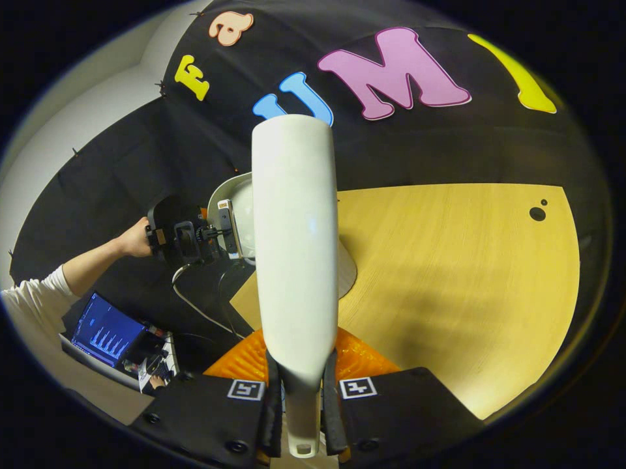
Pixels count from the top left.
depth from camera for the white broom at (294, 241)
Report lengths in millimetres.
82 millimetres

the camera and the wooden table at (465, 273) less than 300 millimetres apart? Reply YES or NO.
NO

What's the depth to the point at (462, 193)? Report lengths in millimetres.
545 millimetres

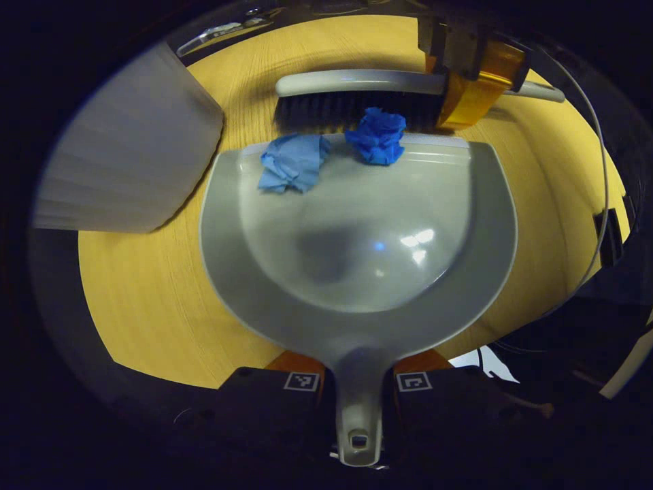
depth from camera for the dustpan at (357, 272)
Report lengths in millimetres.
135 millimetres

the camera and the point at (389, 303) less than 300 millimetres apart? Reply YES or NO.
YES

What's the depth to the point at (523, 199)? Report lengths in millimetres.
135 millimetres

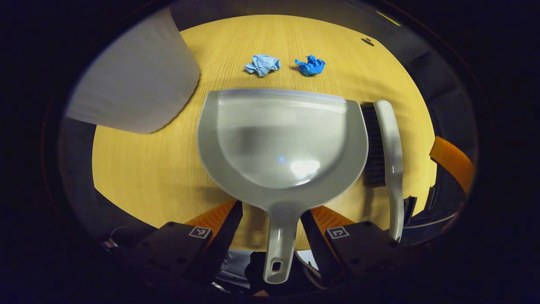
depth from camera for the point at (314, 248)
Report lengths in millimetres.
76 millimetres

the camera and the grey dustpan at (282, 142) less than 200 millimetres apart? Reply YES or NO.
YES

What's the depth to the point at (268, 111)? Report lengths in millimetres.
150 millimetres

